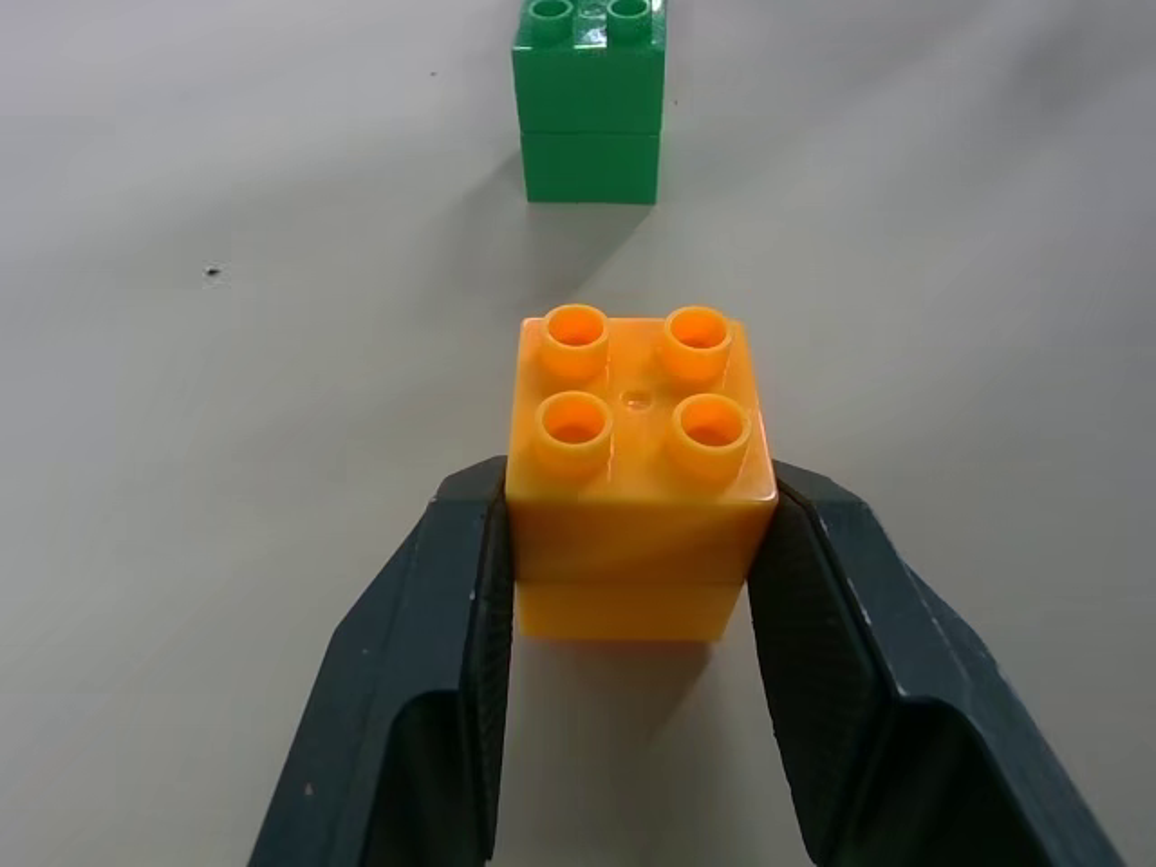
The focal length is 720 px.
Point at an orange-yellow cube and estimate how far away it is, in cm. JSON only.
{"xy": [640, 477], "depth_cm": 8.1}
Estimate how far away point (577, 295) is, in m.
0.144
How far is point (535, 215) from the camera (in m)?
0.160
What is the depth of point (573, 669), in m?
0.092
